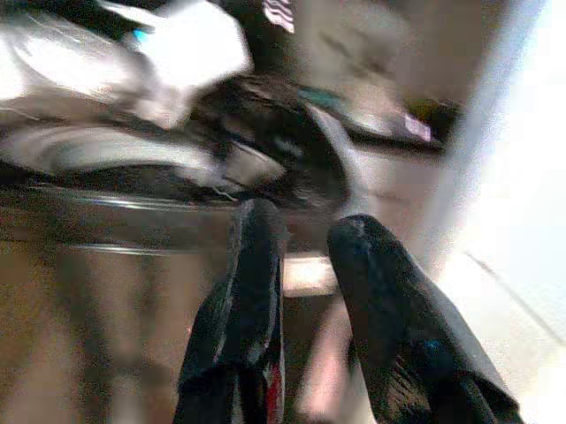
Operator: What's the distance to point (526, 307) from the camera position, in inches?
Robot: around 11 in
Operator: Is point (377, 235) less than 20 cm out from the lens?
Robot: yes
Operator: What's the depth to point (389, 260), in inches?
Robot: around 3 in
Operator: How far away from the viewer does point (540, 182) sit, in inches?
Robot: around 11 in
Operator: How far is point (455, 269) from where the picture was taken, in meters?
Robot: around 0.36 m
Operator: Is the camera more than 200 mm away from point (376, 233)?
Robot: no
